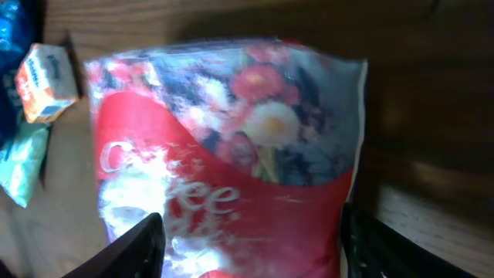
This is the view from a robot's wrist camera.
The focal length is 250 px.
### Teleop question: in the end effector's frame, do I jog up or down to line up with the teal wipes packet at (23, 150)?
In the end effector's frame, pointing straight at the teal wipes packet at (23, 150) requires the gripper to move down.

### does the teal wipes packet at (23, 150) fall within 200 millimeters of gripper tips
no

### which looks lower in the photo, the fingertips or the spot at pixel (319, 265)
The spot at pixel (319, 265) is lower in the photo.

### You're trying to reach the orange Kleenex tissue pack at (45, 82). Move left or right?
Pretty sure it's left.

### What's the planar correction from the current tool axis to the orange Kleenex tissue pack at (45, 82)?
The gripper should go 17.3 centimeters to the left and 2.6 centimeters up.

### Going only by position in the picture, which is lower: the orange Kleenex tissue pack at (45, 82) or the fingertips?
The fingertips are lower in the picture.

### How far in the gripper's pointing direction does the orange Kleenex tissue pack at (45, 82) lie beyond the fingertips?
Estimated 14.1 centimeters.

